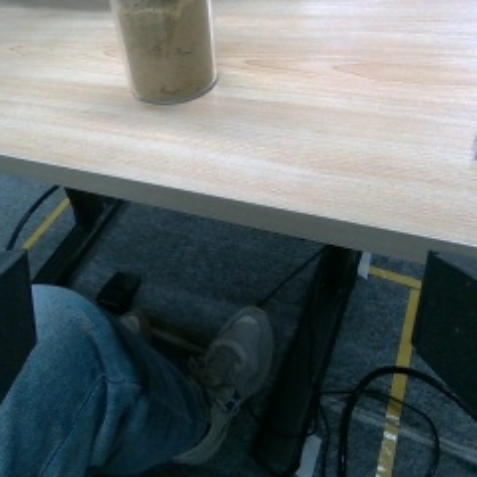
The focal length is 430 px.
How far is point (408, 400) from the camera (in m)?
0.595
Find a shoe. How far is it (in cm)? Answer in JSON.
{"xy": [229, 372], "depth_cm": 54.0}
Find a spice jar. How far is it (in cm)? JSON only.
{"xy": [161, 24], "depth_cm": 21.3}
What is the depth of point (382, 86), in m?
0.226
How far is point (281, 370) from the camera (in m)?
0.631
